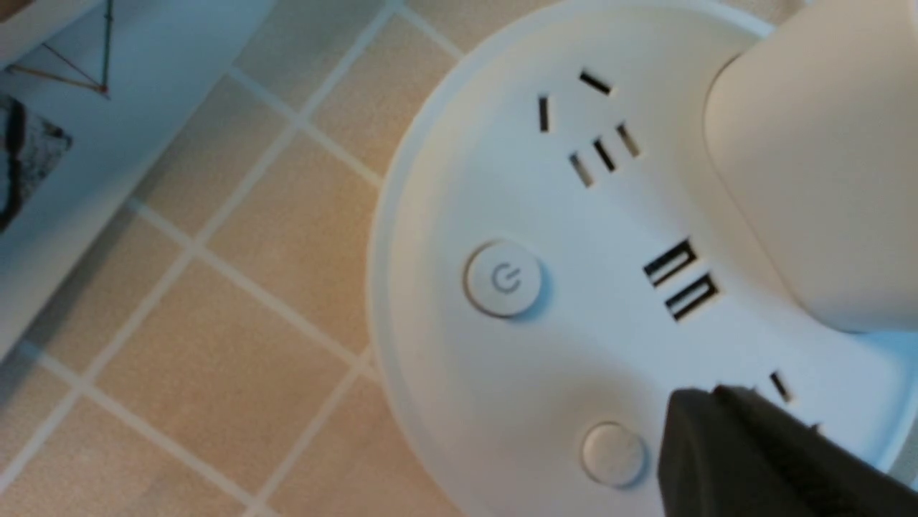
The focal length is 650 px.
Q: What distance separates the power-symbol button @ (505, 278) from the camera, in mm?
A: 129 millimeters.
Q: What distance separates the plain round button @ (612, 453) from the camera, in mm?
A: 131 millimeters.
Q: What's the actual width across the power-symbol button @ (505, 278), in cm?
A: 1.5 centimeters.
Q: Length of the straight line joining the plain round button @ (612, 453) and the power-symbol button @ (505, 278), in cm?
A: 4.1 centimeters.
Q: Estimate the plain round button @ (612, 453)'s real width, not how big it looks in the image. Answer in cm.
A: 1.5 centimeters.
